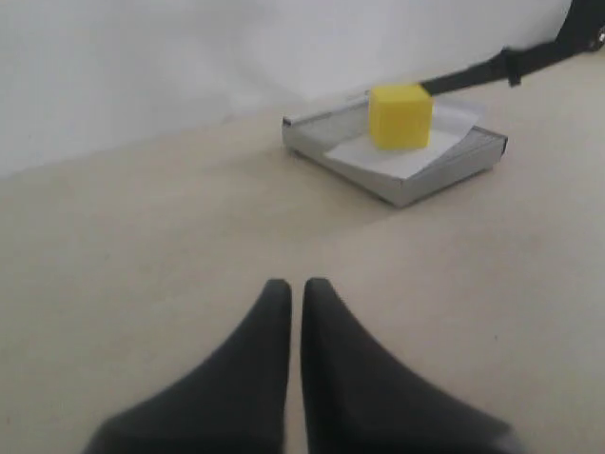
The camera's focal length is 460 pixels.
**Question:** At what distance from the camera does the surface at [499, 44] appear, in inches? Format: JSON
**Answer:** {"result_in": 41.1}

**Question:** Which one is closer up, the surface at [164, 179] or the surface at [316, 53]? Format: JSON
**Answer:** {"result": "surface at [164, 179]"}

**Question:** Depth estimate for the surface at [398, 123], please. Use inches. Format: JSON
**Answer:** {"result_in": 20.7}

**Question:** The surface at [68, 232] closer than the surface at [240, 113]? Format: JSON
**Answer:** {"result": true}

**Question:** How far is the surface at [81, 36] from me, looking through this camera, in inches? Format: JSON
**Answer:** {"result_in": 22.0}

